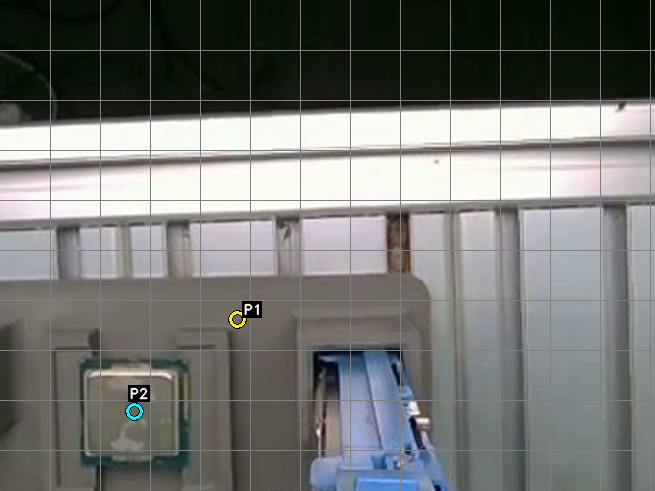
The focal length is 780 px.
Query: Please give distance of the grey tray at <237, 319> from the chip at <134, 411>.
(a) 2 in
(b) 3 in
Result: (a)
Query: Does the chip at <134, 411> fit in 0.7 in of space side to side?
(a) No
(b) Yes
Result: (a)
